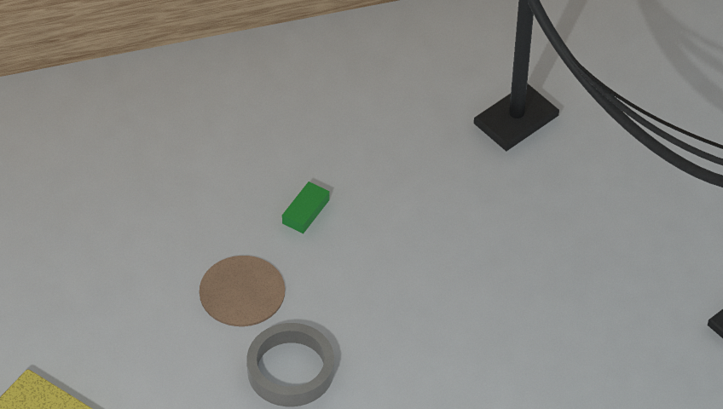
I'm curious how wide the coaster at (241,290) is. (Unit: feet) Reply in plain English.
The coaster at (241,290) measures 0.3 ft across.

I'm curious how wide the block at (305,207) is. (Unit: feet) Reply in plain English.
The block at (305,207) measures 0.1 ft across.

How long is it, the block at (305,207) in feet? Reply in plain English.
The estimate for the length of the block at (305,207) is 0.2 ft.

